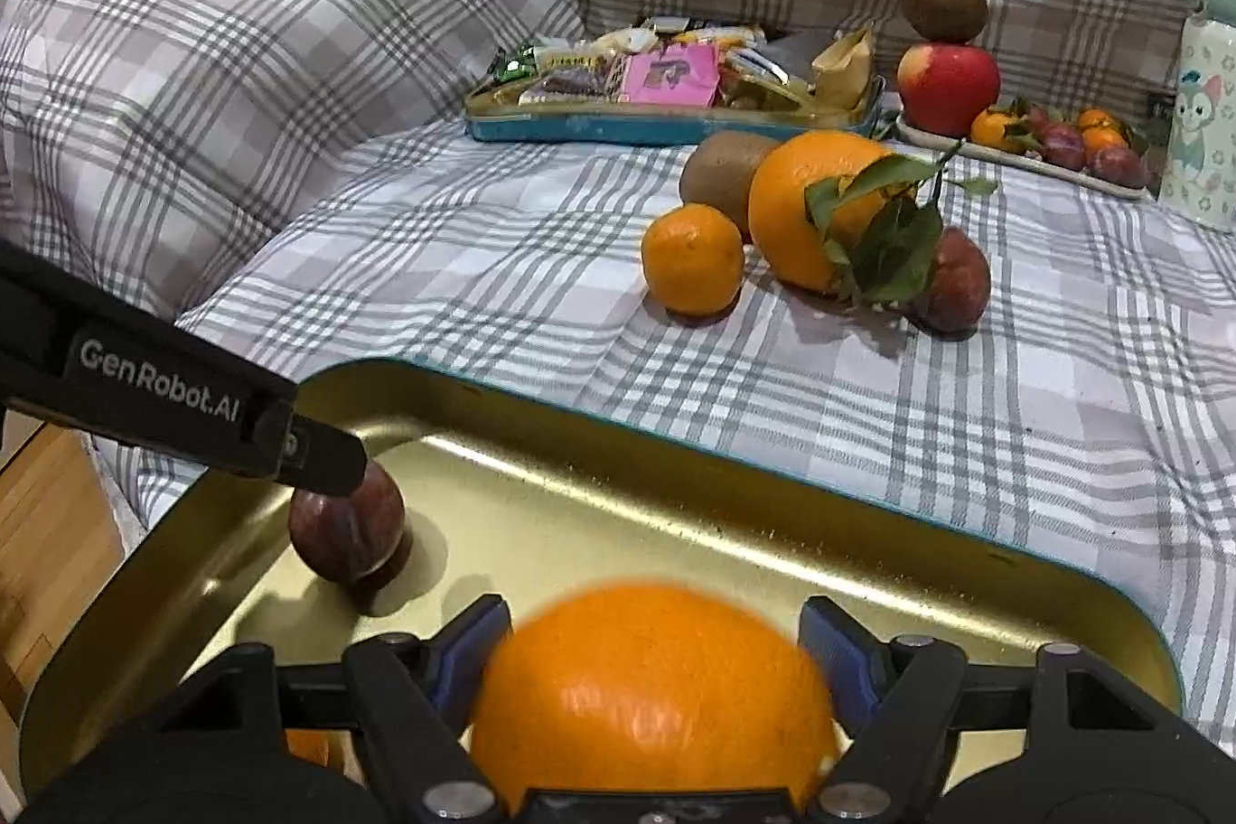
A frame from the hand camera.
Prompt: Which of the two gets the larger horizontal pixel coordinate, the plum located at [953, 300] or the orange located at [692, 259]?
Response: The plum.

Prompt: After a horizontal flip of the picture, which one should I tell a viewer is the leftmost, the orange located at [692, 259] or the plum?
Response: The plum.

